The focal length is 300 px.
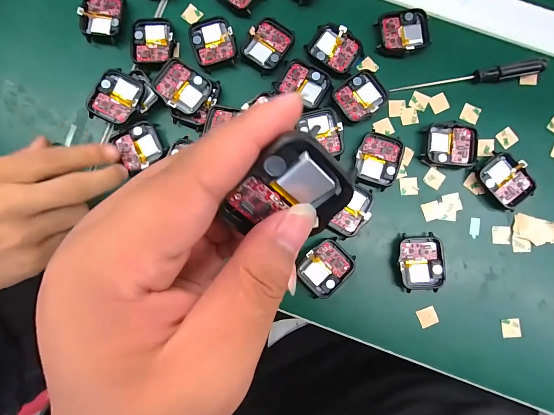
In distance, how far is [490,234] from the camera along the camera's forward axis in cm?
25.6

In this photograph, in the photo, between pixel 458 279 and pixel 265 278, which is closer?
pixel 265 278

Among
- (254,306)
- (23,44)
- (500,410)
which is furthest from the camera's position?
(23,44)

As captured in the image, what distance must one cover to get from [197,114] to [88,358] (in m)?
0.216

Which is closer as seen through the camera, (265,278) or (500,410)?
(265,278)

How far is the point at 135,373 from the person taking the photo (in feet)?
0.275

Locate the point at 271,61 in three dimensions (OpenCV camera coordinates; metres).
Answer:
(-0.005, -0.129, 0.262)

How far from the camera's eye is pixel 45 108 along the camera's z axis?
0.272 meters

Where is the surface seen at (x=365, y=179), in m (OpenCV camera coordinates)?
(0.077, -0.024, 0.256)

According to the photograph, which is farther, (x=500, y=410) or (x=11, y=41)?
(x=11, y=41)

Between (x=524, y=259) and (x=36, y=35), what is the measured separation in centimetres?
48.8

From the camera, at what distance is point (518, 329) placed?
0.247 meters

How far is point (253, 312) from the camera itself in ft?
0.306

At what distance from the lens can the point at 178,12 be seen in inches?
10.82

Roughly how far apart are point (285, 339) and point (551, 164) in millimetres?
334

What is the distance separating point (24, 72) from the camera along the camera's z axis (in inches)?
10.80

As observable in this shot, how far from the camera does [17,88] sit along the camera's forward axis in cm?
27.2

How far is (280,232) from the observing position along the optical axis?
4.04 inches

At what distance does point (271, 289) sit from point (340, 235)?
0.164 m

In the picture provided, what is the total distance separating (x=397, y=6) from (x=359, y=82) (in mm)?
82

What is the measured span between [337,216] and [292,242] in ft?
0.508

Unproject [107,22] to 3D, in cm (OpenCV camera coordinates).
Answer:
(-15.4, -16.8, 26.8)

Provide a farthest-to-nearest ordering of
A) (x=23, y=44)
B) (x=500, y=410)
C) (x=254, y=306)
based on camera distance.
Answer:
(x=23, y=44)
(x=500, y=410)
(x=254, y=306)
